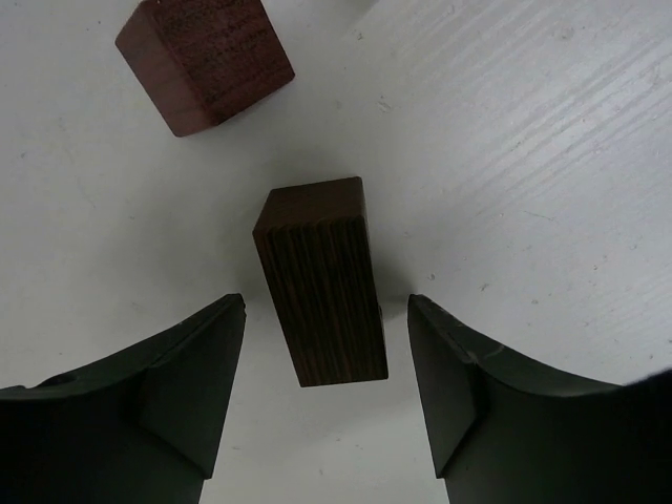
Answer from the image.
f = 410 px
Give the depth of the surface at column 636, row 165 relative to the camera.
A. 518 millimetres
B. 321 millimetres
C. 123 millimetres
D. 198 millimetres
Answer: C. 123 millimetres
In the actual world, the surface at column 275, row 85 is how far from the surface at column 180, row 143?
A. 54 millimetres
B. 36 millimetres
Answer: B. 36 millimetres
Let me know the depth of the surface at column 41, row 181.
A. 63 millimetres
B. 131 millimetres
C. 271 millimetres
Answer: B. 131 millimetres
What depth does the camera see the surface at column 475, row 141 at?
A. 555 millimetres
B. 121 millimetres
C. 259 millimetres
Answer: B. 121 millimetres
The surface at column 163, row 267 closer than the surface at column 275, row 85?
A. Yes
B. No
Answer: B. No
distance from the surface at column 475, row 141 to the surface at column 163, row 267?
A. 77 millimetres
B. 242 millimetres
C. 113 millimetres
D. 165 millimetres
Answer: C. 113 millimetres
Is the surface at column 180, row 143 less than 210 millimetres away from where the picture was taken?
A. No
B. Yes
Answer: B. Yes
Distance, the surface at column 636, row 165 to the surface at column 41, row 181?
A. 89 millimetres
B. 43 millimetres
C. 186 millimetres
D. 388 millimetres
Answer: C. 186 millimetres
